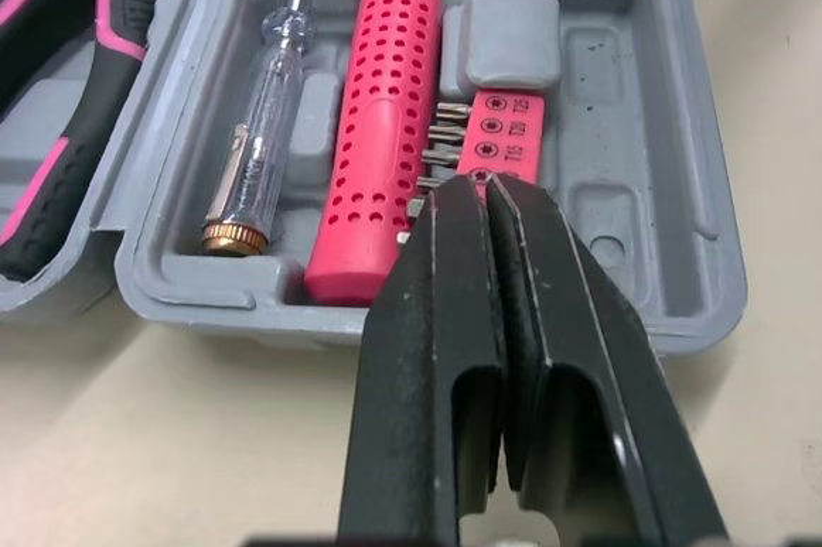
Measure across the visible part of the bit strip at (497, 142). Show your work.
Physical size ~ 2.4 cm
Endpoints: (430, 138), (540, 146)
Size in pixels = sqrt((540 - 430)**2 + (146 - 138)**2) = 110 px
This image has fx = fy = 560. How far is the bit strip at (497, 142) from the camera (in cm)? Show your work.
Depth = focal length * physical size / size in pixels = 560 * 2.4 / 110 = 12.2 cm
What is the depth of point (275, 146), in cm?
12.3
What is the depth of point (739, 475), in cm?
9.6
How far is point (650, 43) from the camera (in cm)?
13.3
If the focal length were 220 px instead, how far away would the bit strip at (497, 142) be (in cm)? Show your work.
Depth = focal length * physical size / size in pixels = 220 * 2.4 / 110 = 4.8 cm
